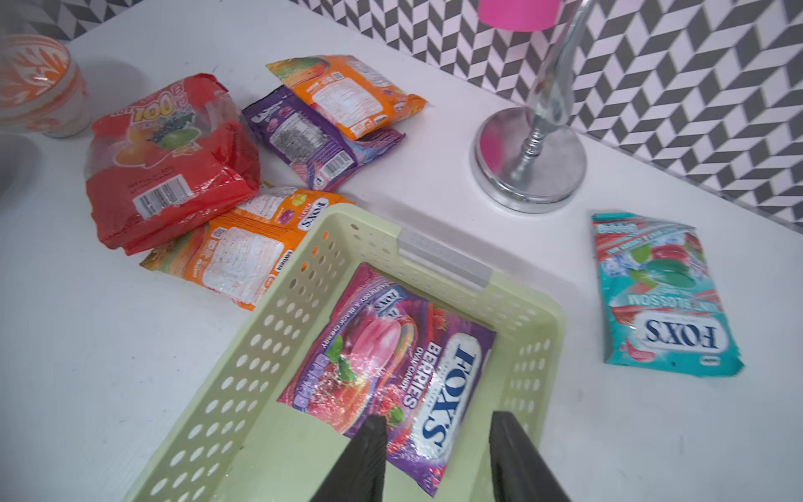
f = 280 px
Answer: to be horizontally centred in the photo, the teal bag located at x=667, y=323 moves left.
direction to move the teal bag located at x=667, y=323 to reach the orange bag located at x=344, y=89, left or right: left
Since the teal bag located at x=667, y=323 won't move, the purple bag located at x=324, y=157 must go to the right in the image to meet it.
